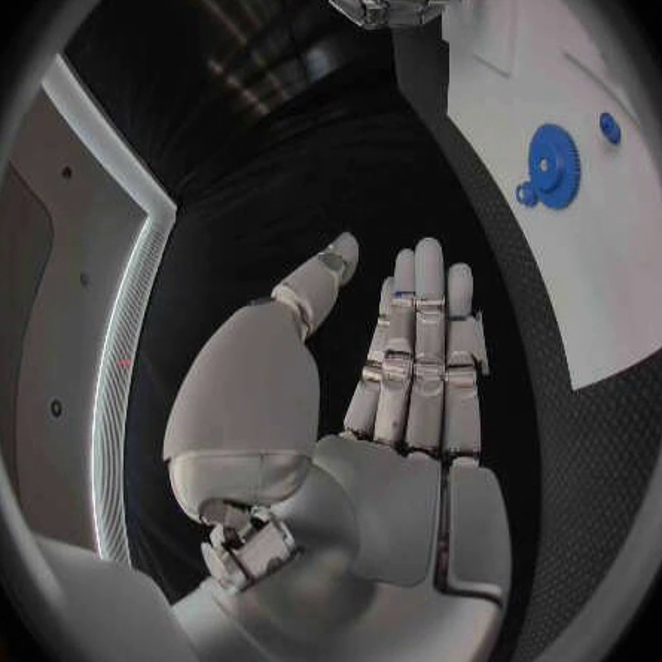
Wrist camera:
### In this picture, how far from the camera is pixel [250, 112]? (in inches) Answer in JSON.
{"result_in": 34.3}

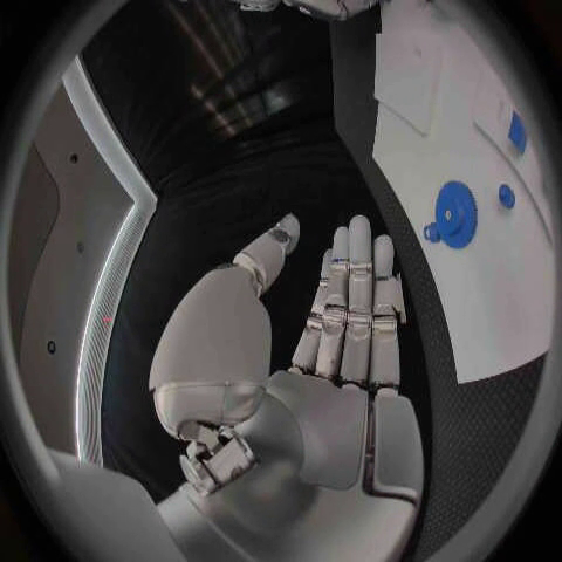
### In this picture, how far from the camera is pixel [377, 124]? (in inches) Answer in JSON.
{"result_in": 8.7}

